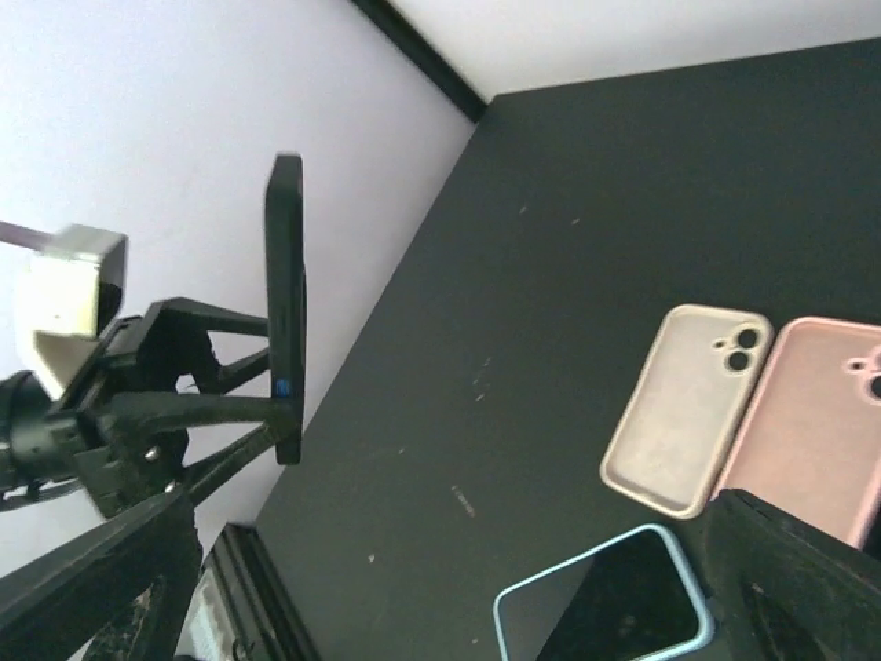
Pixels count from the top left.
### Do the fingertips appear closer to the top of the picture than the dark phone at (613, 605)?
yes

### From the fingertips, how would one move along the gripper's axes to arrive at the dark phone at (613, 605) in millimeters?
113 mm right / 249 mm down / 172 mm forward

